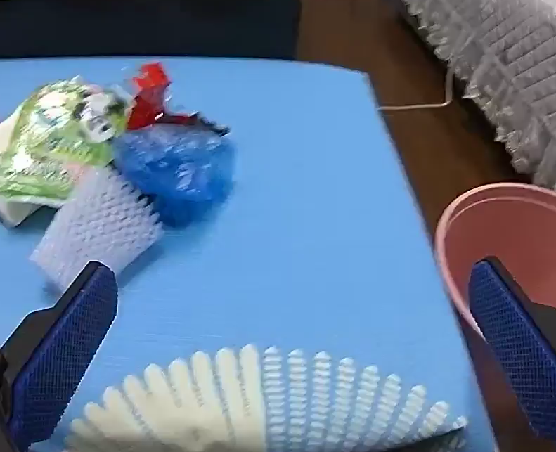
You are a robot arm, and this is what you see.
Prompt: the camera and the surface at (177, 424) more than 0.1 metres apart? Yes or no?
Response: yes

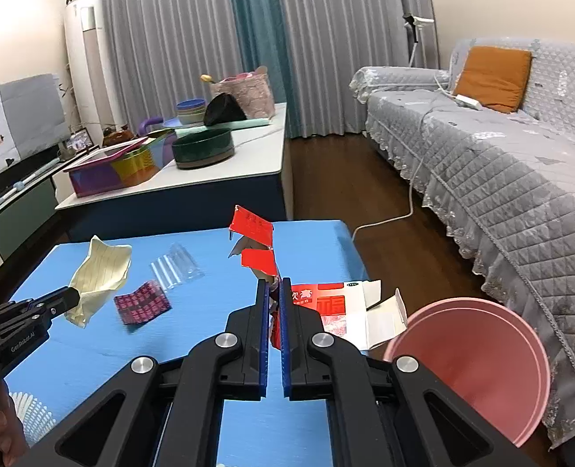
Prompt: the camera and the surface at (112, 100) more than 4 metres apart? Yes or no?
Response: no

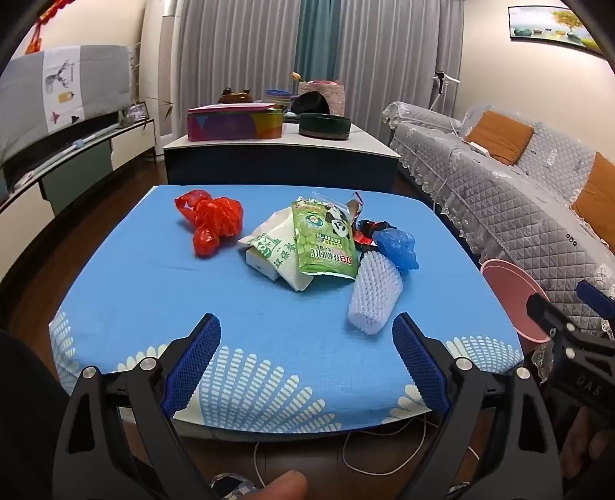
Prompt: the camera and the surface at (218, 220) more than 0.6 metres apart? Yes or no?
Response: no

